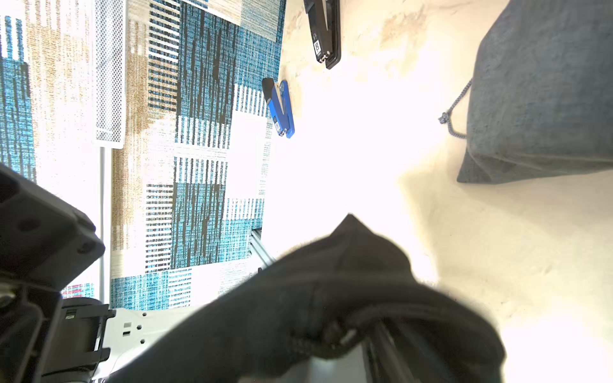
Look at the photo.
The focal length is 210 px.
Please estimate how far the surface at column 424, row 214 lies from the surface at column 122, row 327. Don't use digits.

forty-three centimetres

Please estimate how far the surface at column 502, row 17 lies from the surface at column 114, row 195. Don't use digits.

seventy-six centimetres

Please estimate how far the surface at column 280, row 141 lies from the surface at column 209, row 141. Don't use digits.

twenty-one centimetres

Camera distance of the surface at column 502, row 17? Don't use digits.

seventeen centimetres

